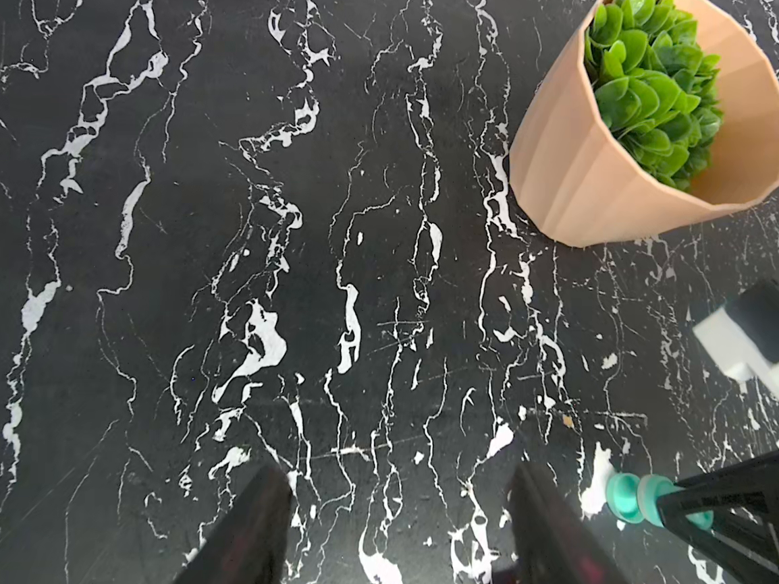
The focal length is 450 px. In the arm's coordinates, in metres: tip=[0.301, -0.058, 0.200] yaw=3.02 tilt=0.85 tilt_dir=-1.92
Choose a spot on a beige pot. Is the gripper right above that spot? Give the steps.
Beige pot: at (588, 194)
Where the gripper would land: (327, 438)
Offset right in the picture ≈ 0.133 m
Offset up in the picture ≈ 0.122 m
Picture right, in the arm's axes = (cos(yaw), sin(yaw)) = (cos(3.02), sin(3.02)) = (-0.993, 0.121)
Picture up, in the arm's axes = (-sin(yaw), cos(yaw)) = (-0.121, -0.993)
Move = offset right · picture right + offset up · picture up = 0.133 · (-0.993, 0.121) + 0.122 · (-0.121, -0.993) = (-0.147, -0.105) m
Target = tip + move = (0.301, -0.058) + (-0.147, -0.105) = (0.154, -0.163) m
Distance to move = √((-0.147)² + (-0.105)²) = 0.181 m
Lined up (within 0.02 m)? 0.181 ≥ 0.02, so no
